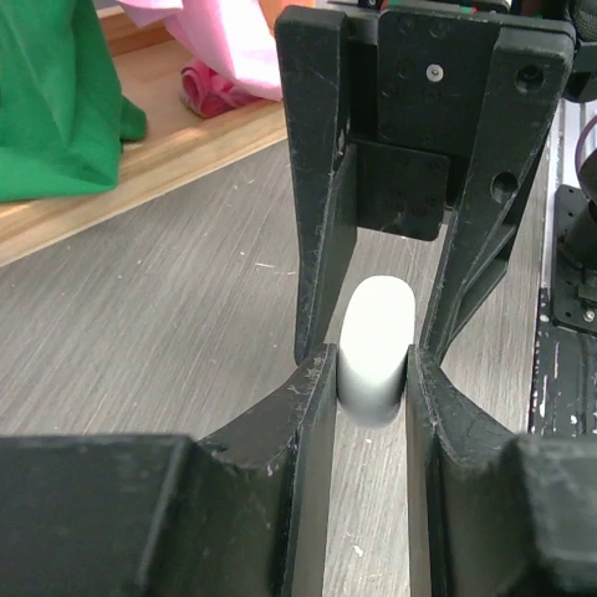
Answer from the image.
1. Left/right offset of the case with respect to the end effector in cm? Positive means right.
0.3
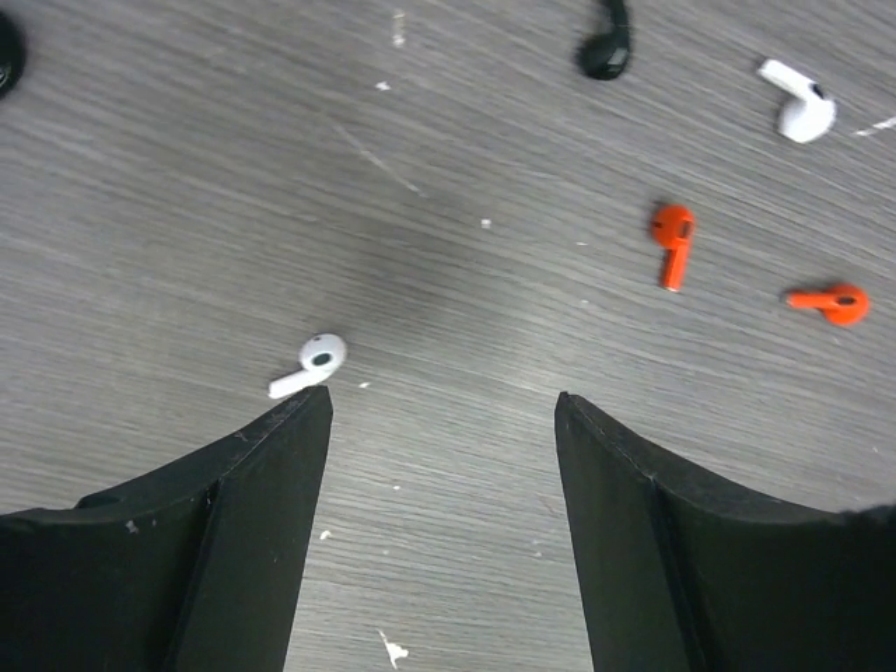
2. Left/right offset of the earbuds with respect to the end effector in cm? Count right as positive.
8.2
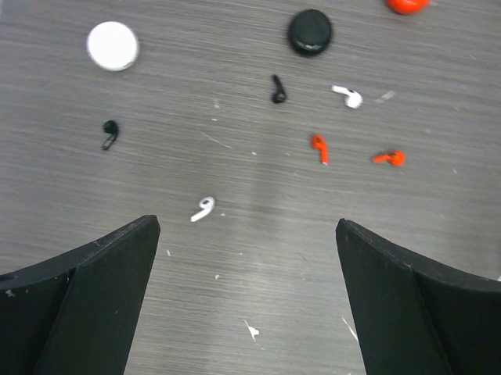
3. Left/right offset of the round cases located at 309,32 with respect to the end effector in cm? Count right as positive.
6.3
